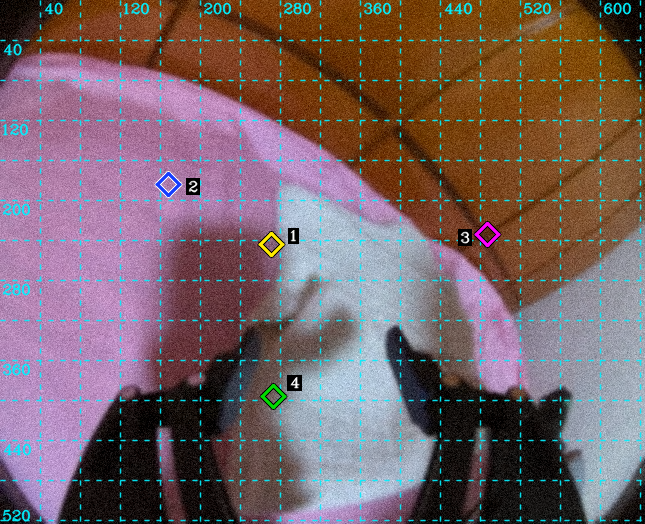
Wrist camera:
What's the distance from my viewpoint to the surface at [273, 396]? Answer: 153 mm
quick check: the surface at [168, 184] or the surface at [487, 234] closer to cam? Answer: The surface at [168, 184]
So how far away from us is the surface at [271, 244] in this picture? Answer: 239 mm
